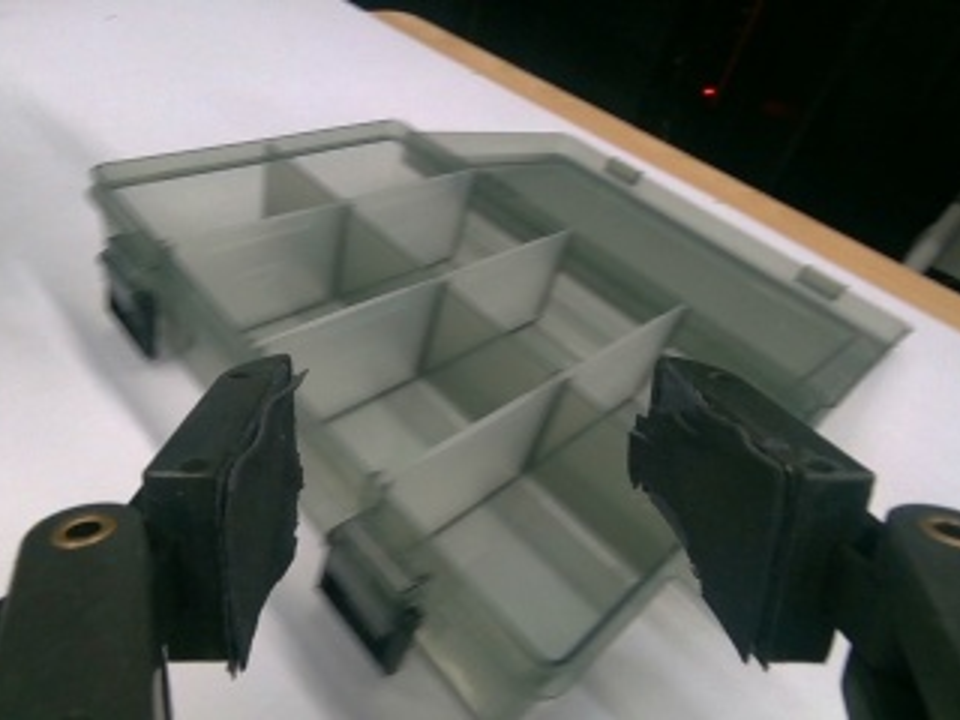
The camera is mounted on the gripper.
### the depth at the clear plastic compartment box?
19.1 cm

